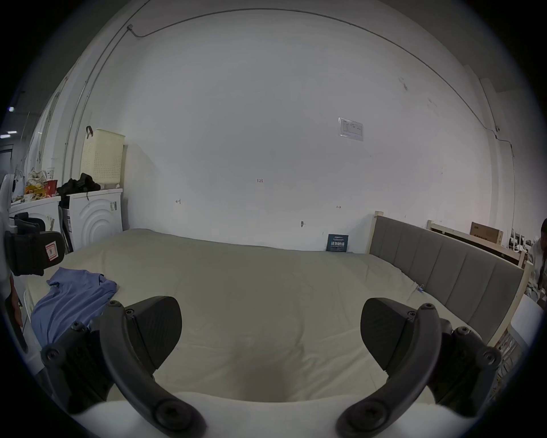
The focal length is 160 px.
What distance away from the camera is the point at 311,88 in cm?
99.7

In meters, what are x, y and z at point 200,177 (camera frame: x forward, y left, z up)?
(1.113, 0.543, 0.313)

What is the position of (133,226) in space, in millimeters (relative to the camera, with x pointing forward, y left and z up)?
(1164, 1335, -66)

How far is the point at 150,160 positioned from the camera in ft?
3.525

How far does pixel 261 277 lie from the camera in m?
0.708

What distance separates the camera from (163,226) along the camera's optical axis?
1.168 m

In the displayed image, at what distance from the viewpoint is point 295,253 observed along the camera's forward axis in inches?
42.12

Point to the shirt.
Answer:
[73,298]

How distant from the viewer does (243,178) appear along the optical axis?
1121 millimetres

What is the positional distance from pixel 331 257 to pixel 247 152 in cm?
93.0

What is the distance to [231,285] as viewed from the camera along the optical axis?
609mm

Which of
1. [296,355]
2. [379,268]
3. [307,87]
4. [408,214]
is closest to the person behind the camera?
[296,355]

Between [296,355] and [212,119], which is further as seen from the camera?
[212,119]

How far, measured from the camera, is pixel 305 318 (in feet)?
1.504

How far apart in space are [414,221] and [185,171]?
2100mm

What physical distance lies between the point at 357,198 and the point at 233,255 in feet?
3.287

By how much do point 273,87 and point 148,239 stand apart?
57.82 inches
